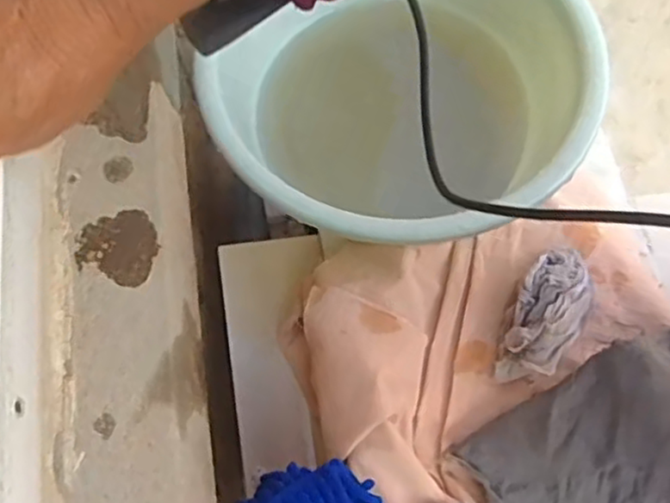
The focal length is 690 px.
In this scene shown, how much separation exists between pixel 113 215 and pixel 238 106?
0.980 feet

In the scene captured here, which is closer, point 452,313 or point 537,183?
point 537,183

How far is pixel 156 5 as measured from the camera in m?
0.26

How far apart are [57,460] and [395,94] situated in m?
0.43

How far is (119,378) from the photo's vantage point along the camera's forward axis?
322mm

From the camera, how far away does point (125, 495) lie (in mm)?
305

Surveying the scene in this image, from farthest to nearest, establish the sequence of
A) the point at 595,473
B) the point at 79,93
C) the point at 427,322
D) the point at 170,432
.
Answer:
the point at 427,322 → the point at 595,473 → the point at 170,432 → the point at 79,93

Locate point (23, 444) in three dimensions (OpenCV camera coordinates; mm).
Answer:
(-127, 79, 281)

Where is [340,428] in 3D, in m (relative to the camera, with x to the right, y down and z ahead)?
(0.004, 0.131, 0.511)

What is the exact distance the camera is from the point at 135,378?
1.058 feet

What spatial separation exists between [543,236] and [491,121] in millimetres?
132

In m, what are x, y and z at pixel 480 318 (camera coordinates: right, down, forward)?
(0.124, 0.056, 0.585)

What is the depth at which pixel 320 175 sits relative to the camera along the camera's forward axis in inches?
25.85

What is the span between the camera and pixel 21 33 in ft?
0.84

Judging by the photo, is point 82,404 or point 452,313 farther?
point 452,313

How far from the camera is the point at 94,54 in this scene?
26.2 centimetres

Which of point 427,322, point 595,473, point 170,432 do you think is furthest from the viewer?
point 427,322

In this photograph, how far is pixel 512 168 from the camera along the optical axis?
66.2 cm

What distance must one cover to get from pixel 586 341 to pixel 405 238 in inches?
7.17

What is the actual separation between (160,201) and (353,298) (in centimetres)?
23.3

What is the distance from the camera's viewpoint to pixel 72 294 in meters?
0.33

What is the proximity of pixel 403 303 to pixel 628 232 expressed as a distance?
0.25m

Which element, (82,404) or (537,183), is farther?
(537,183)
